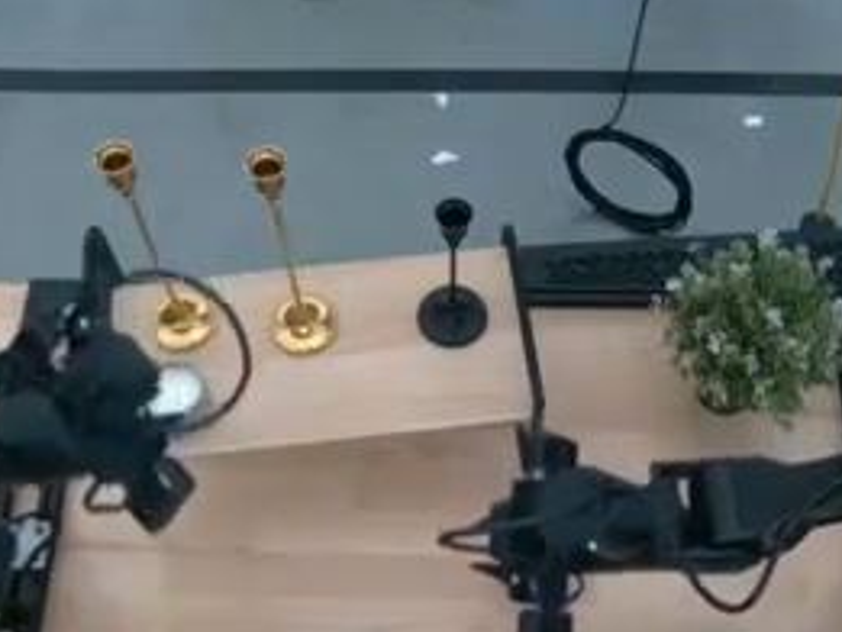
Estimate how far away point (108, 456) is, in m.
0.633
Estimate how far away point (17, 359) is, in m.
0.765
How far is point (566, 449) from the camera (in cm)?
86.8
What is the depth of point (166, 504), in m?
0.737
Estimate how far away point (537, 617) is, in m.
0.815
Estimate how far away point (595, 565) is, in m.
0.800
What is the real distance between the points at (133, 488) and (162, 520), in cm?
3.1
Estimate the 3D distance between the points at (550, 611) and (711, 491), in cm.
16.7
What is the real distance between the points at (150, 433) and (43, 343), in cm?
10.1
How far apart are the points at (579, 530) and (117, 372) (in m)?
0.337
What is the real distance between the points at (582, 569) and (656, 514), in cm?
11.0
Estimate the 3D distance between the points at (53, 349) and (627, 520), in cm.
43.3
